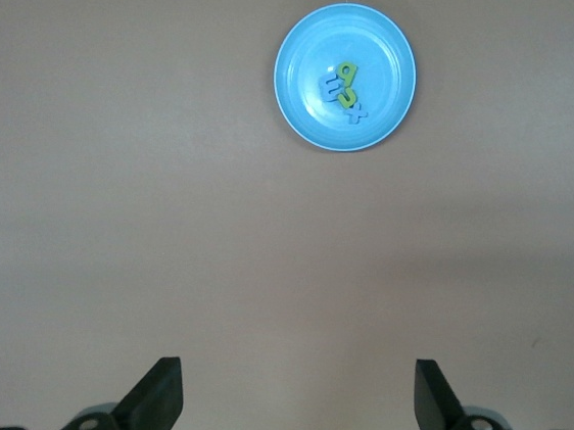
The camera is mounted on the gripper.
The real-world width of the blue plate is close to 199 mm.
The camera sees the blue plate at a depth of 569 mm.
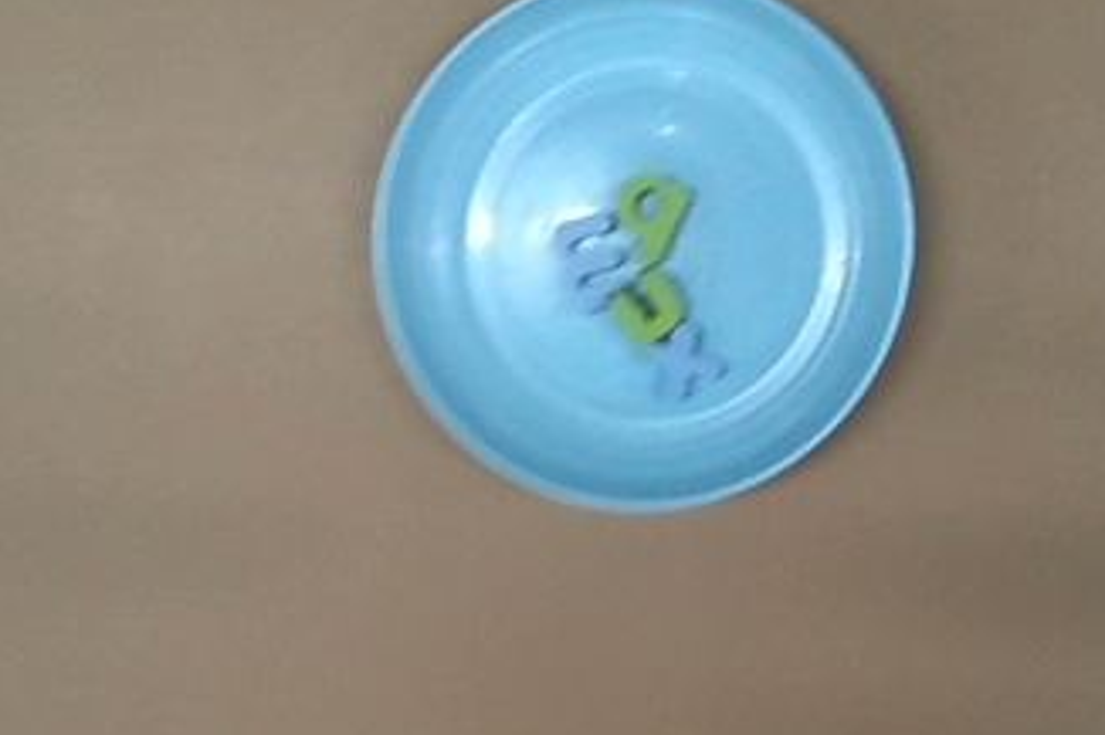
The camera sees the blue plate at a depth of 503 mm.
